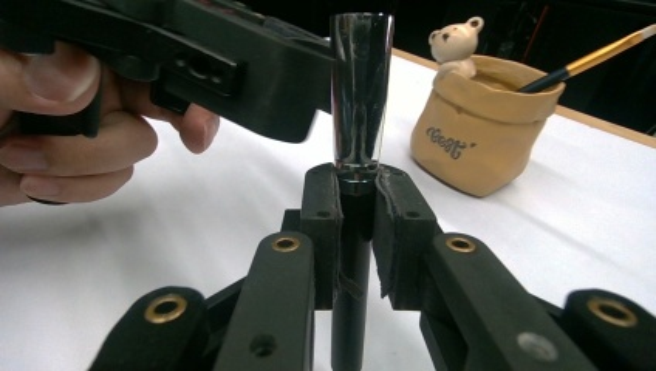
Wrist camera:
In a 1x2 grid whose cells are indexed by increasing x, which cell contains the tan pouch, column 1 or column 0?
Column 1.

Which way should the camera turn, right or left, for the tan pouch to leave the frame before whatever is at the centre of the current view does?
Left.

